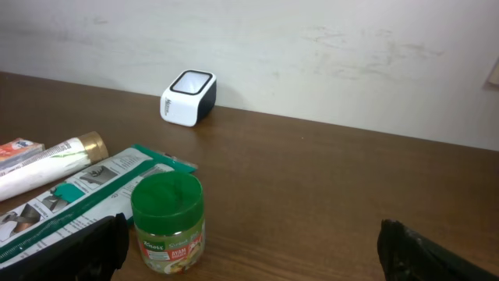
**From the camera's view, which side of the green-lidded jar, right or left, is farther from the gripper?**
Left.

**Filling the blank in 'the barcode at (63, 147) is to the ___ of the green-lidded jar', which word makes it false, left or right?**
Right.

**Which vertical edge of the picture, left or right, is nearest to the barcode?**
Left.

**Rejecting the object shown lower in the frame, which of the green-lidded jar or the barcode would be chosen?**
The barcode.

